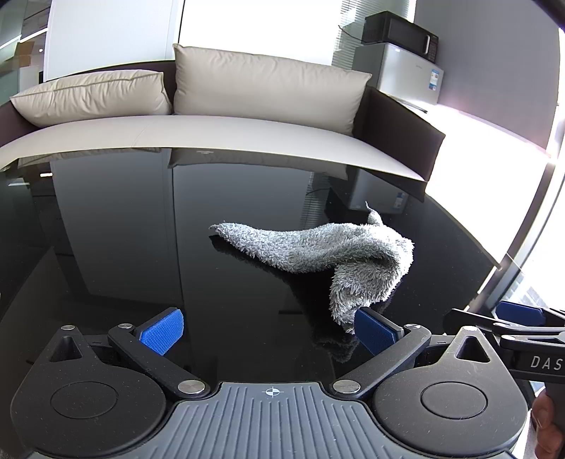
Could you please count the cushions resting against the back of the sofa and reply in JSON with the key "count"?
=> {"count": 2}
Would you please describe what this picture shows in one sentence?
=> A fluffy grey cloth lies crumpled on a glossy black table in front of a sofa with cushions, with a dark gripper in the foreground.
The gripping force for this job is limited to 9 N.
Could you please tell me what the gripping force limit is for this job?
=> The gripping force limit for this job is 9 N.
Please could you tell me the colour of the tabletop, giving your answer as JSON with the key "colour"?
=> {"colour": "black"}
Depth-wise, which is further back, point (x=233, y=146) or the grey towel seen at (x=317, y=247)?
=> Point (x=233, y=146) is further.
